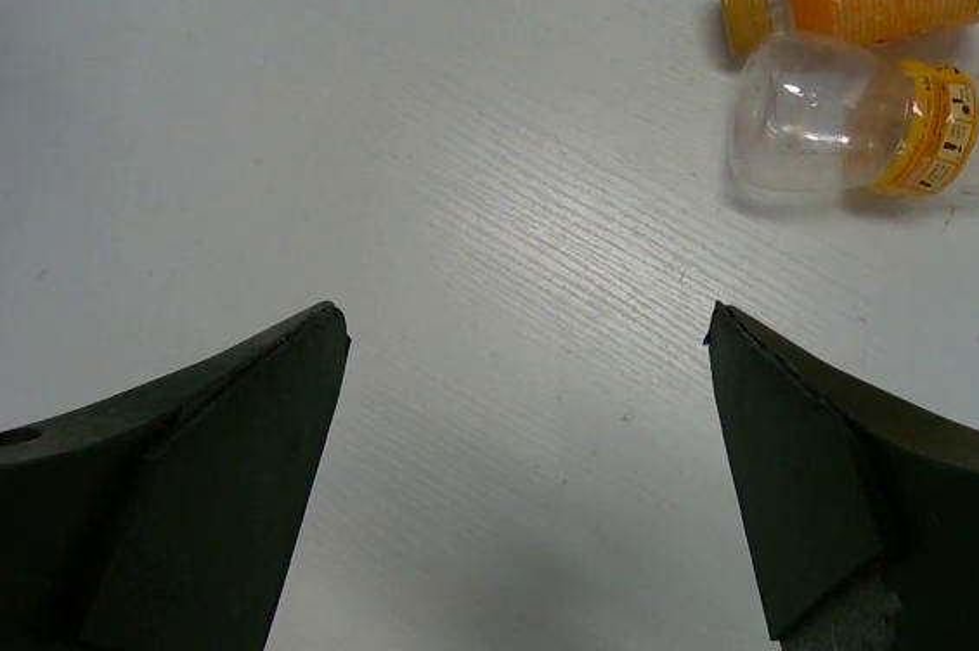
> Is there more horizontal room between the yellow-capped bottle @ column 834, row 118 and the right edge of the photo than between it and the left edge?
No.
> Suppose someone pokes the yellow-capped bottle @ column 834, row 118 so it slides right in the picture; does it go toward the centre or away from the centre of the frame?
Away from the centre.
